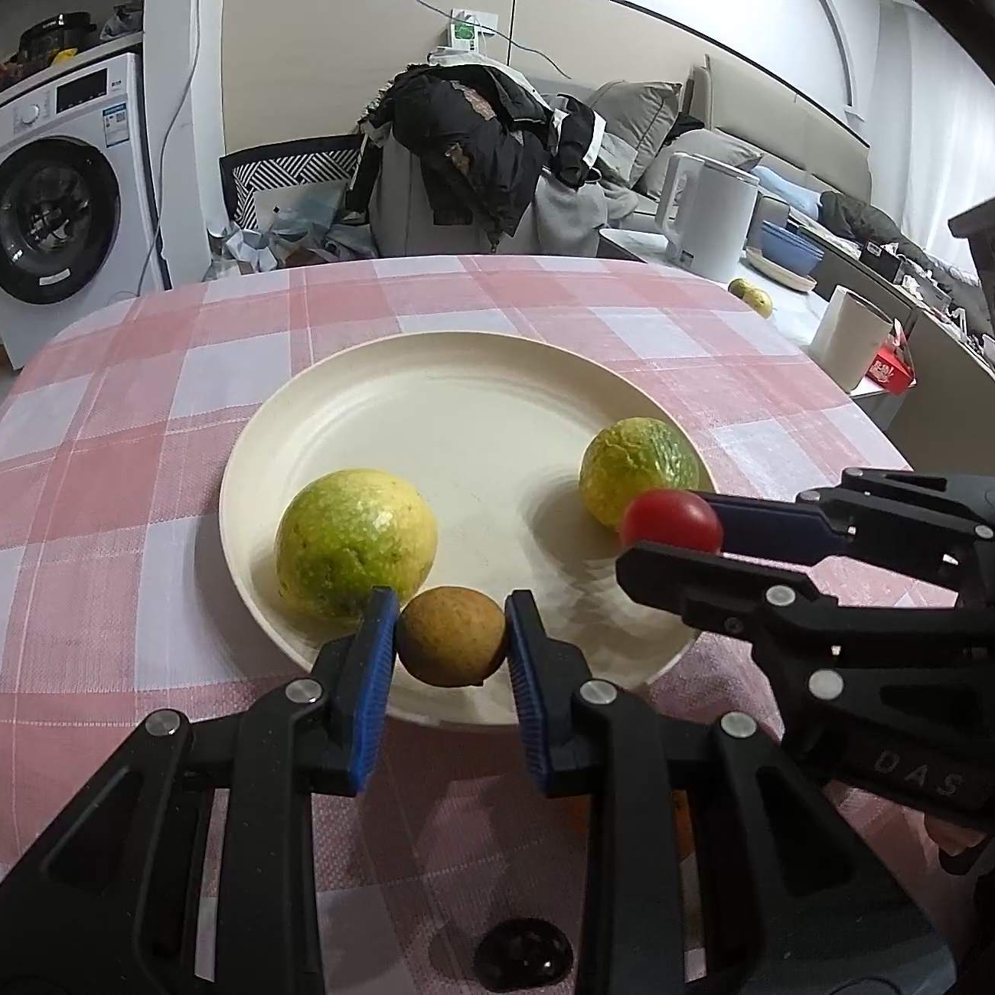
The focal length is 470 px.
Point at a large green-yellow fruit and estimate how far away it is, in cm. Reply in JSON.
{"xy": [355, 530], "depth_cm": 12.5}
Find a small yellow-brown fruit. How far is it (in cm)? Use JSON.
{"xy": [448, 634], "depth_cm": 10.3}
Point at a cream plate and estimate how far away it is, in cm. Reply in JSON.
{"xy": [483, 419], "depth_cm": 22.4}
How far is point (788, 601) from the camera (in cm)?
8.1
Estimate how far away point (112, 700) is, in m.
0.120
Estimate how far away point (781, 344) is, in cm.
35.5
